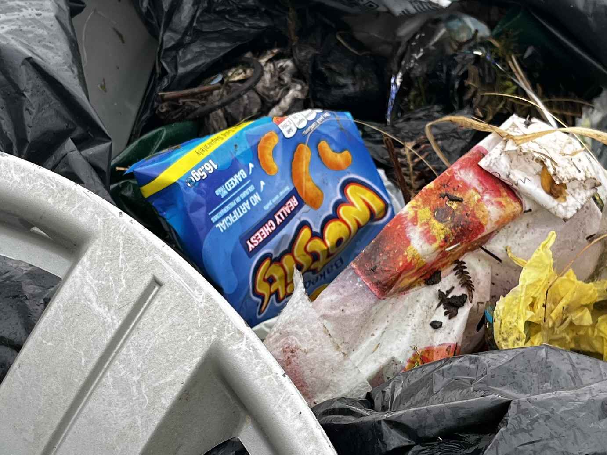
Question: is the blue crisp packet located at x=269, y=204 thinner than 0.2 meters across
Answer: yes

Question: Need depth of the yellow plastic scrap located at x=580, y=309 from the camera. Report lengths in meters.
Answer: 0.673 meters

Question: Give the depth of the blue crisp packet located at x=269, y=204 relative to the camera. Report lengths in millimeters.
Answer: 684 millimeters

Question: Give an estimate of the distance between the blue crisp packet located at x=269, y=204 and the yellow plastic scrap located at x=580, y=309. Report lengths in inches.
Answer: 6.3 inches

